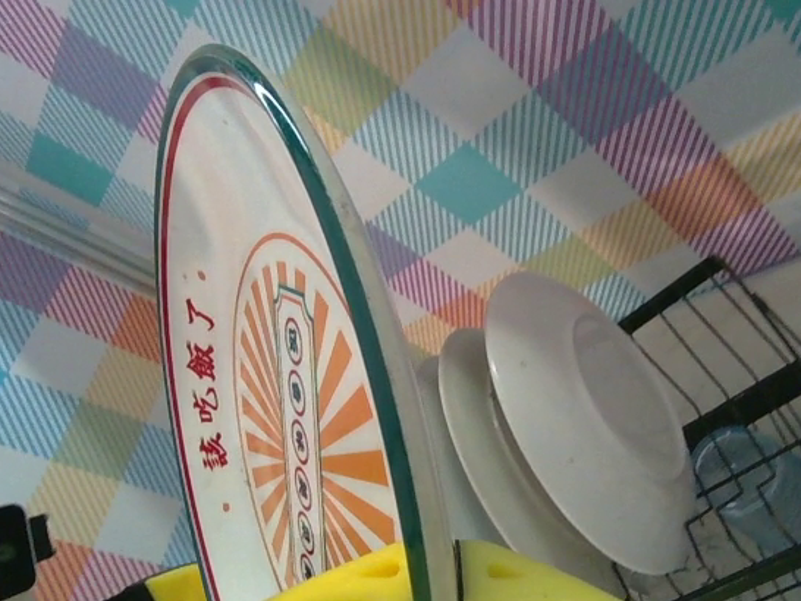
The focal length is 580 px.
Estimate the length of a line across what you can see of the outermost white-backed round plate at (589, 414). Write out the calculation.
True size ≈ 18.9 cm
Edges: (519, 273), (668, 570)
Size in pixels = √((668 - 519)² + (570 - 273)²) = 332 px
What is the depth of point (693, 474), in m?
0.362
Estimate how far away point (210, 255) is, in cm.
19.2
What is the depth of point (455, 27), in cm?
48.6
